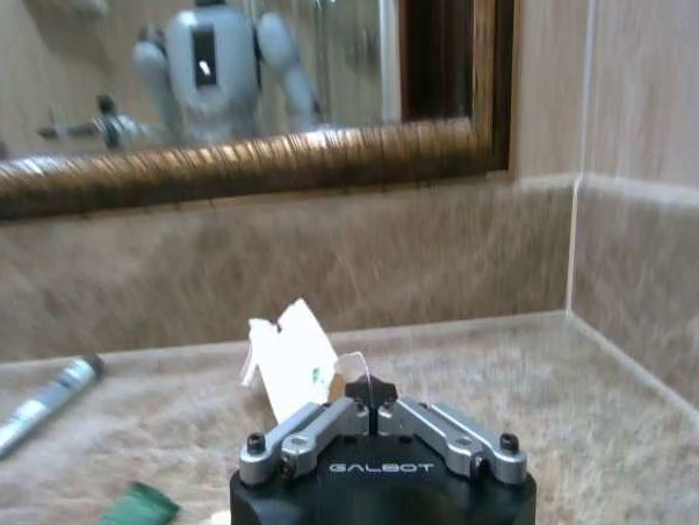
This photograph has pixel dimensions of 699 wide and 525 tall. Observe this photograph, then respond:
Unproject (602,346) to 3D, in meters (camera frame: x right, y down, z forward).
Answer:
(0.260, 0.065, 0.385)

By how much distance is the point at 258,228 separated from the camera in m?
0.43

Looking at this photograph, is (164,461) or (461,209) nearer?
(164,461)

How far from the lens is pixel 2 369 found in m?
0.44

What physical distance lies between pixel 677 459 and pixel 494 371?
139 millimetres

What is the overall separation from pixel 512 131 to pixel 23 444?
527 mm

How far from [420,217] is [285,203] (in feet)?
0.51

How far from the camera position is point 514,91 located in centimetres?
41.2

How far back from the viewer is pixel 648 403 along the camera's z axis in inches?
12.08

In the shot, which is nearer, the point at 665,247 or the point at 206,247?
the point at 665,247

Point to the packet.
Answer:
(294, 360)

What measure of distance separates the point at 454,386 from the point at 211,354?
272 millimetres

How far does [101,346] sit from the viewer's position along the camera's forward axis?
45.2 cm

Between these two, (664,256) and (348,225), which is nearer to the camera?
(664,256)

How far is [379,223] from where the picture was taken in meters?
0.43

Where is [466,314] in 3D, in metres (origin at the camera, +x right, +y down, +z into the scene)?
(0.139, 0.047, 0.451)

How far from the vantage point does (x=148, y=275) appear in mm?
438

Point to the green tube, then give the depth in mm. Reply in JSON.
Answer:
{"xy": [135, 512], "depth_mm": 241}

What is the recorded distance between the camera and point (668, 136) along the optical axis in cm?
31.5
